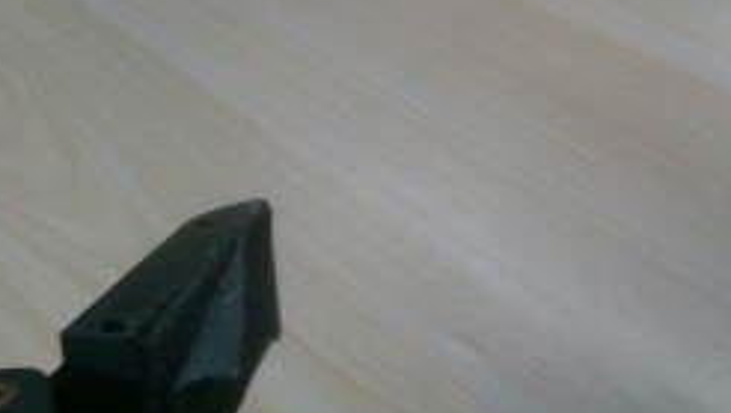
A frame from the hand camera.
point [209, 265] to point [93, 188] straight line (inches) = 5.1
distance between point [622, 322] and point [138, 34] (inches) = 7.0
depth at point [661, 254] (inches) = 5.7
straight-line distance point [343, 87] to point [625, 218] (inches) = 3.5
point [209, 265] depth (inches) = 3.2
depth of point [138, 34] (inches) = 8.8
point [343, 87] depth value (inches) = 7.6
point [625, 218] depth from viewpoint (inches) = 6.0
